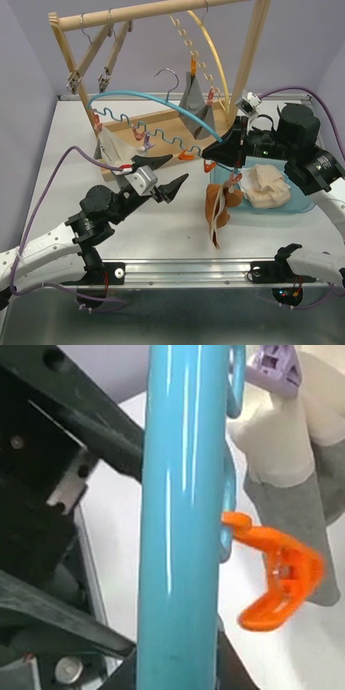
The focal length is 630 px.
(1) I'd like the distance from the camera to the point at (109,460). Measure in metres. No need to be exact.
Solution: Depth: 0.24 m.
(2) Depth of the point at (235,605) from the viewer, in metres? No need to be exact.
Solution: The point at (235,605) sits about 0.59 m away.
(3) Compute the depth of the point at (252,597) in camera coordinates. Measure in metres. No need to be exact.
Solution: The depth is 0.59 m.
(4) Depth estimate for the point at (268,368), please. Measure in metres. No need to be exact.
Solution: It's roughly 0.27 m from the lens.
(5) Does the camera see the point at (126,529) at a greater distance than the point at (276,471)?
Solution: yes
